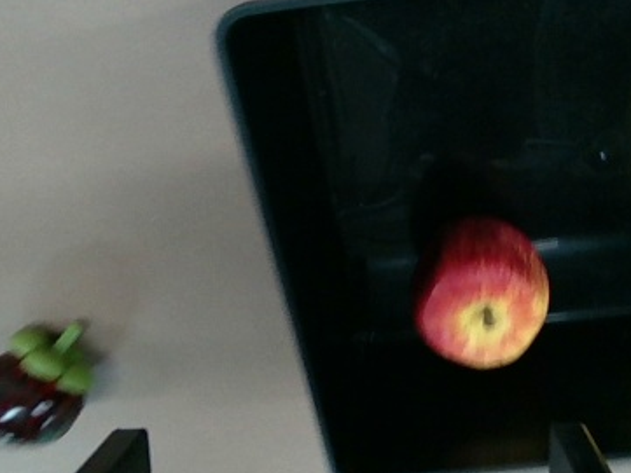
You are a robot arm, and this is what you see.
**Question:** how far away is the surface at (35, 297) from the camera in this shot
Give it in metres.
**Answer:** 0.426 metres

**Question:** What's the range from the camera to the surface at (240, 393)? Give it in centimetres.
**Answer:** 45.6 centimetres

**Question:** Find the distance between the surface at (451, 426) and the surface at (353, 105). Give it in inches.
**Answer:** 6.9 inches

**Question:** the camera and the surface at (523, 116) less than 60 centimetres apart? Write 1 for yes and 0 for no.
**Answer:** 1

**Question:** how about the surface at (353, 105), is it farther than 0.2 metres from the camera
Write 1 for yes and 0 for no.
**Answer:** 1

